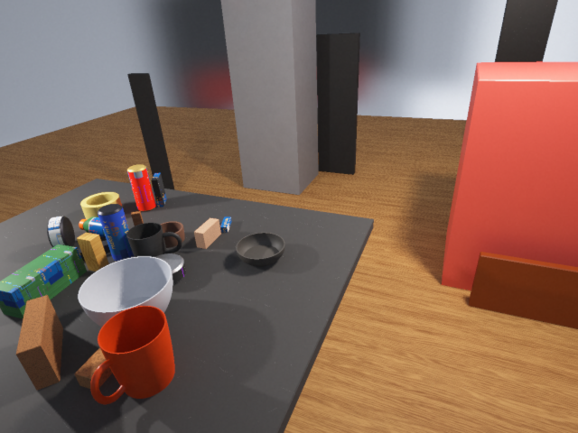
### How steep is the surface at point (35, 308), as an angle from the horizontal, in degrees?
0°

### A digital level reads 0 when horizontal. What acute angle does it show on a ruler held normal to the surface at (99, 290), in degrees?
17°

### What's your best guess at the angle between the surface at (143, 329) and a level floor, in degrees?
86°

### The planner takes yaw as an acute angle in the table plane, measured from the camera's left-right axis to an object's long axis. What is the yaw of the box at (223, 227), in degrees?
88°

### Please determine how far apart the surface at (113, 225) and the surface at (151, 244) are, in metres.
0.10 metres

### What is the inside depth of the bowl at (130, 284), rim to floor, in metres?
0.08 metres

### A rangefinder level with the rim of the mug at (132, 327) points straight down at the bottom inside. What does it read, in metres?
0.10 metres

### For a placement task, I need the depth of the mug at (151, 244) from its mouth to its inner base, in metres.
0.08 metres

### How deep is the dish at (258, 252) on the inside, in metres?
0.03 metres

